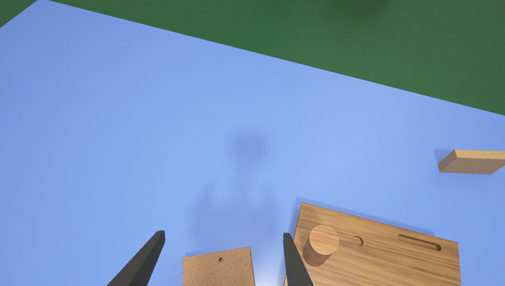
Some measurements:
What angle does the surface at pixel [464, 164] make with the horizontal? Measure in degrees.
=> 90
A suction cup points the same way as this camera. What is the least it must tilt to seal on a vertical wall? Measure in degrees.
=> 58
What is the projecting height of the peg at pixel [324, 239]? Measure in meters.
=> 0.07
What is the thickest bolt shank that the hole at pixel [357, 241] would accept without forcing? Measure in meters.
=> 0.01
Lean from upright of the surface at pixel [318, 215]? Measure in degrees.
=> 90
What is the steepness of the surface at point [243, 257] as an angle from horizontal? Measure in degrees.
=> 0
